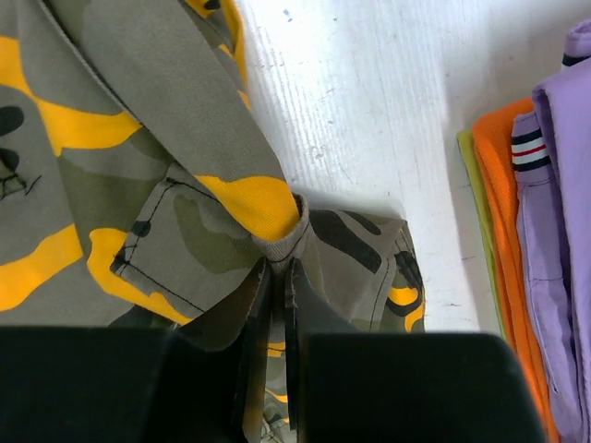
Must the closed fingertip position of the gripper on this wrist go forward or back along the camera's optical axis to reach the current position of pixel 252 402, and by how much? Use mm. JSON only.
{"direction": "back", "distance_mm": 45}

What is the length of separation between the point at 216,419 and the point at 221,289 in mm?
103

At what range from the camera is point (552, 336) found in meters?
0.216

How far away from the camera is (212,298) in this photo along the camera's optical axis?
0.166 meters

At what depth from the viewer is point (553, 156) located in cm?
17.7

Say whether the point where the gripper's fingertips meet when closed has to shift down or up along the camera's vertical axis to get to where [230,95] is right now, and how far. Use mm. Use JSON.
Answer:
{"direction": "up", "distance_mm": 66}

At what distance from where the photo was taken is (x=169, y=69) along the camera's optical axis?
0.134 meters

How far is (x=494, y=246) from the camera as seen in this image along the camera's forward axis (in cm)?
26.3

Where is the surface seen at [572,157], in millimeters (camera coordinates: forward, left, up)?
(164, -127, 32)

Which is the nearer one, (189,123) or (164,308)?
(189,123)

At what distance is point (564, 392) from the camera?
0.233m

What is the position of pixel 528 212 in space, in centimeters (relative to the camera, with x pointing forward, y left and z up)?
(19.8, -12.9, 0.8)

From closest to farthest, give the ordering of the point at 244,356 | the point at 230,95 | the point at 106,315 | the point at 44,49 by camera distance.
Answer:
1. the point at 244,356
2. the point at 230,95
3. the point at 44,49
4. the point at 106,315

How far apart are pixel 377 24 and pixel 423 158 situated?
0.090 metres

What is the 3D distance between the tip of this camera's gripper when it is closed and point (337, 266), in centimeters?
10.6

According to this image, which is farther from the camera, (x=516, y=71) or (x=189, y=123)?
(x=516, y=71)

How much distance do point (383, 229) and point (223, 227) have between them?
0.132 meters

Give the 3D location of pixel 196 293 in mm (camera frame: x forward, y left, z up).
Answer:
(169, 46, -31)

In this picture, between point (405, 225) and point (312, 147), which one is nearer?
point (312, 147)

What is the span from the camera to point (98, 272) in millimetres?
191

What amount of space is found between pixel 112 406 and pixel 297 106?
0.211 m

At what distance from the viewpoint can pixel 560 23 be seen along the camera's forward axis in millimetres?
223

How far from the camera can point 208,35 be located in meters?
0.183

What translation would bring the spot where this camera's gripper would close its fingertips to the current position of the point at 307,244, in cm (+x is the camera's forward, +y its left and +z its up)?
(0.0, -1.1, 1.0)

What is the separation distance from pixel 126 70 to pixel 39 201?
12.4 cm

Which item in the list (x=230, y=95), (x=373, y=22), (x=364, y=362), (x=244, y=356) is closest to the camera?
(x=364, y=362)

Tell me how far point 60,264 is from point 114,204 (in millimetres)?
77
